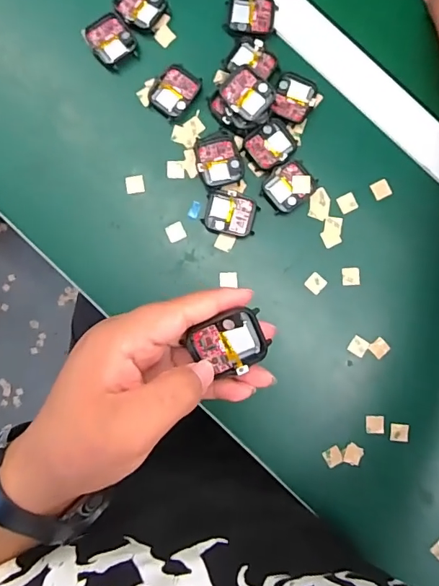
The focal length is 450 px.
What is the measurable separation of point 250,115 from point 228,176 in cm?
5.6

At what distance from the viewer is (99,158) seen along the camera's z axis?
16.65 inches

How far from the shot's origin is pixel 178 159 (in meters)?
0.417

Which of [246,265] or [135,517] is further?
[246,265]

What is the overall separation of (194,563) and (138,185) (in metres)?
0.305

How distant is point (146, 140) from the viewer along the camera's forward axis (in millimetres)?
420

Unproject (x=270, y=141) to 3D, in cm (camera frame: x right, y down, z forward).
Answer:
(4.6, -13.7, 40.8)

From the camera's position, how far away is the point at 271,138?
0.409 metres

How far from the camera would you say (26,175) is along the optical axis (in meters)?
0.413

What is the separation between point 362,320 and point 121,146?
10.78 inches

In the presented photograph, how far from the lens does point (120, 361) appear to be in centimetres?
23.3

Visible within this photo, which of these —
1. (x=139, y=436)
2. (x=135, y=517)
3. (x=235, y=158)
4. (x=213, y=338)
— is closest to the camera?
(x=139, y=436)

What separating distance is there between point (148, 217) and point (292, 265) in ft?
0.459

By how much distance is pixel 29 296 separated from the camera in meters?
1.162

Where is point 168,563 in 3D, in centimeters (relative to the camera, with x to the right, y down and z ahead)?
(-3.1, 16.6, 27.9)

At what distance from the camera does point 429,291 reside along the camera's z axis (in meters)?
0.411

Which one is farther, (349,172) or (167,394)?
(349,172)

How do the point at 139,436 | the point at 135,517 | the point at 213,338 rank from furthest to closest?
the point at 135,517
the point at 213,338
the point at 139,436

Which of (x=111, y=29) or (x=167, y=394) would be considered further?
(x=111, y=29)

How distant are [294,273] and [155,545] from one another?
0.795 feet

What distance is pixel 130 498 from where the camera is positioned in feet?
1.207

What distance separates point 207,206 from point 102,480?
0.824 feet

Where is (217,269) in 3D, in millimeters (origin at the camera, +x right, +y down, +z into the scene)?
(-2, -21, 413)
